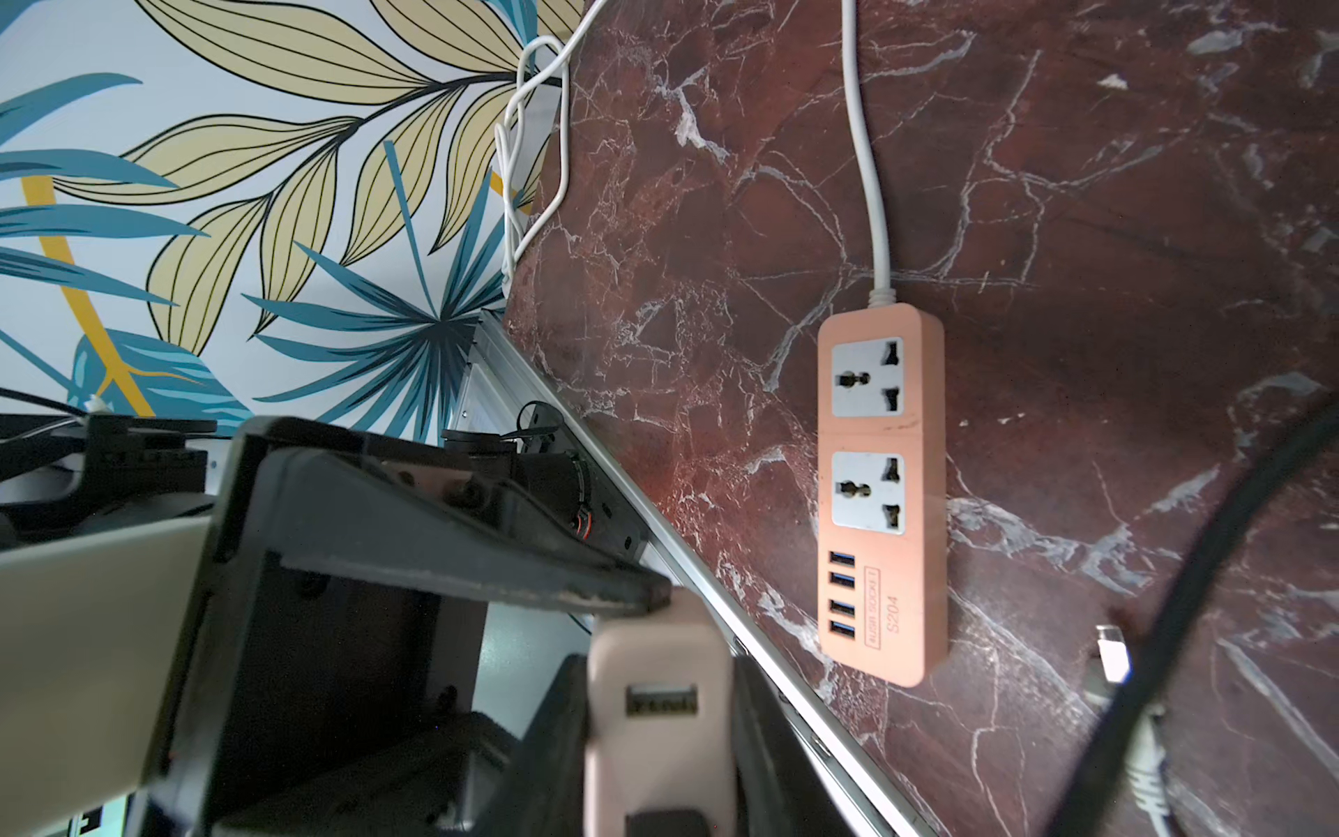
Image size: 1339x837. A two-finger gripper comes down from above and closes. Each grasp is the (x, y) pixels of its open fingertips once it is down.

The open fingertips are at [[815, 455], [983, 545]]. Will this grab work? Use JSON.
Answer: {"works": true}

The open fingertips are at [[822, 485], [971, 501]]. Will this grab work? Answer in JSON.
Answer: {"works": true}

